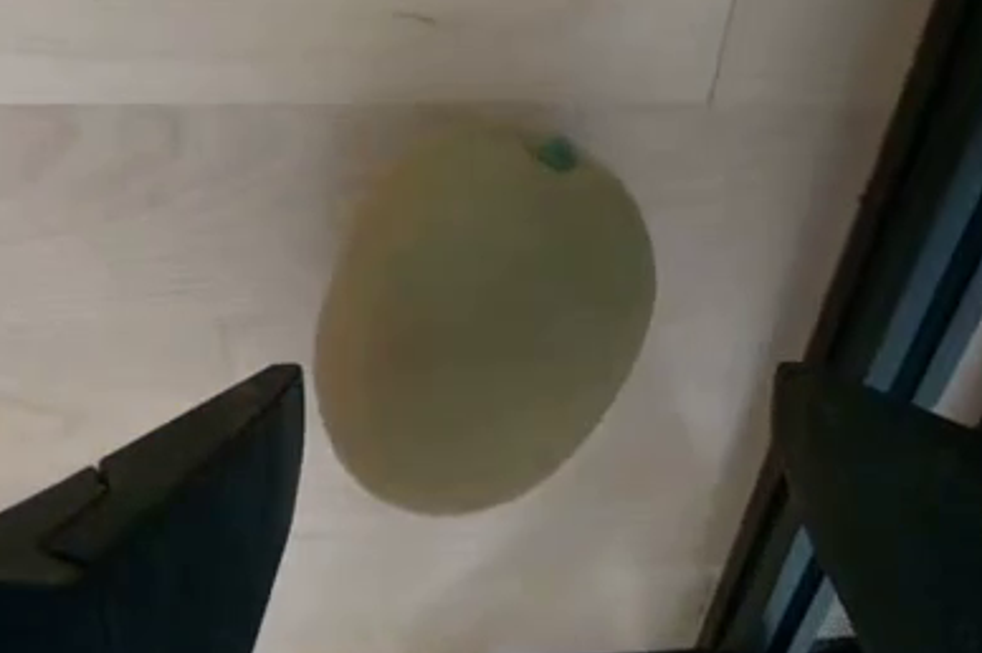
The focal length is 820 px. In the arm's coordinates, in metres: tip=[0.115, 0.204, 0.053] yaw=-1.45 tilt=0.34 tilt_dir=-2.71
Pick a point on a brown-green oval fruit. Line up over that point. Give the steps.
Brown-green oval fruit: at (489, 302)
Where the gripper would land: (510, 294)
Gap right in the picture ≈ -0.003 m
Gap up in the picture ≈ -0.002 m
Picture right, in the arm's axes = (cos(yaw), sin(yaw)) = (cos(-1.45), sin(-1.45)) = (0.121, -0.993)
Picture up, in the arm's axes = (-sin(yaw), cos(yaw)) = (0.993, 0.121)
Move = gap right · picture right + gap up · picture up = -0.003 · (0.121, -0.993) + (-0.002) · (0.993, 0.121) = (-0.002, 0.003) m
New position = tip + move = (0.115, 0.204) + (-0.002, 0.003) = (0.113, 0.207) m
Length of the move = √((-0.002)² + 0.003²) = 0.004 m
Lined up before the move (within 0.02 m)? 0.004 < 0.02, so yes
